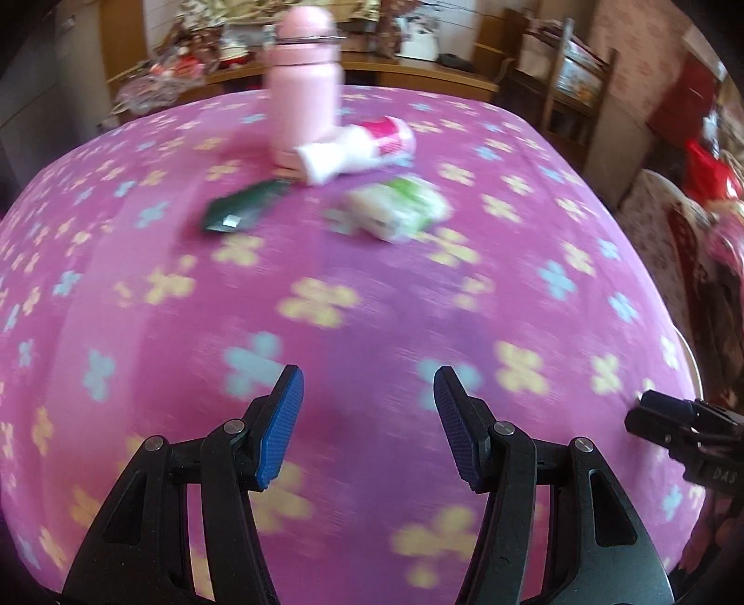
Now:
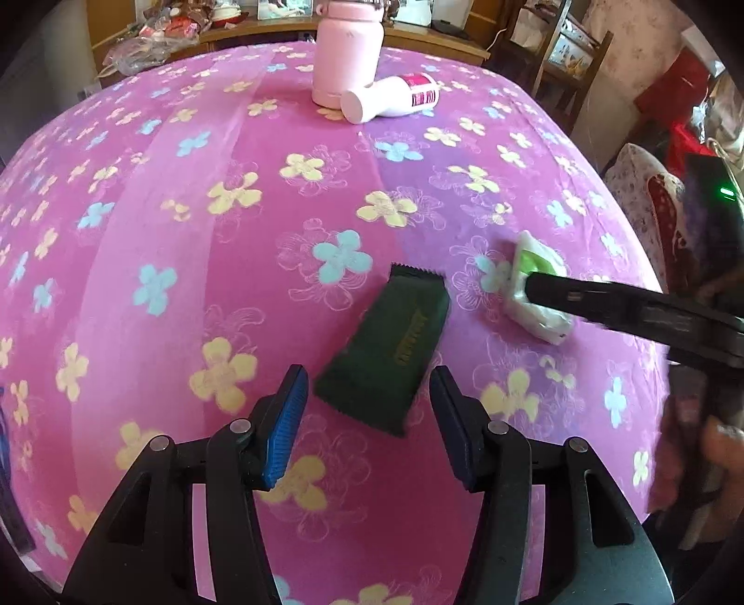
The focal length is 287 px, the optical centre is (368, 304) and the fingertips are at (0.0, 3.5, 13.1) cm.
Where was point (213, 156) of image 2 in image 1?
[163, 232]
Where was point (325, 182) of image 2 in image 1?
[256, 268]
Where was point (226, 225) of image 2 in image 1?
[156, 318]
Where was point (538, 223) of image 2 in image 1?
[523, 298]
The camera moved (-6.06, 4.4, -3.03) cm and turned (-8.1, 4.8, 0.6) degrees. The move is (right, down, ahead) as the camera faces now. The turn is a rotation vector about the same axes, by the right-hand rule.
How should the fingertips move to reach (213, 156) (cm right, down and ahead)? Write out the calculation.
Match in image 1: (163, 232)
Lens distortion: too large to triangulate
Estimated depth ~ 20.6 cm
Right of the camera ~ -14.0 cm
Down from the camera ~ -13.3 cm
Offset = (right, down, depth) - fingertips = (-14.0, -13.3, 20.6) - (0.0, 3.5, 13.1) = (-14.0, -16.8, 7.5) cm
Between the fingers? no
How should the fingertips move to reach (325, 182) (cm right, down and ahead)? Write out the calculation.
Match in image 1: (256, 268)
Lens distortion: small
With the camera's turn undone = (256, 268) rotated by (8.1, -4.8, -0.6) degrees = (223, 225)
Disparity in x = 223 - 325 = -102 px
Pixels from centre = 223 - 368 = -145 px
Depth = (focal length * move right - pixels from centre * move ahead) / disparity = (287 * (-6.06) - (-145) * (-3.03)) / (-102) = (-1739.22 - 439.35) / (-102) = -2178.57 / (-102) = 21.4 cm
Right of the camera ~ -3.4 cm
Down from the camera ~ -9.8 cm
Offset = (right, down, depth) - fingertips = (-3.4, -9.8, 21.4) - (0.0, 3.5, 13.1) = (-3.4, -13.3, 8.3) cm
Between the fingers? no
